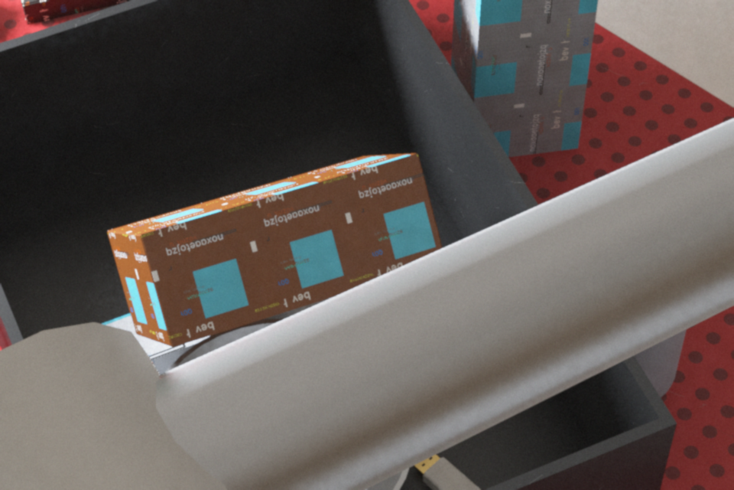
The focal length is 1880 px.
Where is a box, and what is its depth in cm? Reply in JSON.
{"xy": [274, 247], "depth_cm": 101.4}
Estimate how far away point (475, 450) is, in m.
1.105
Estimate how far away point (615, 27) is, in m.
2.543
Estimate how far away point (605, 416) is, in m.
1.061
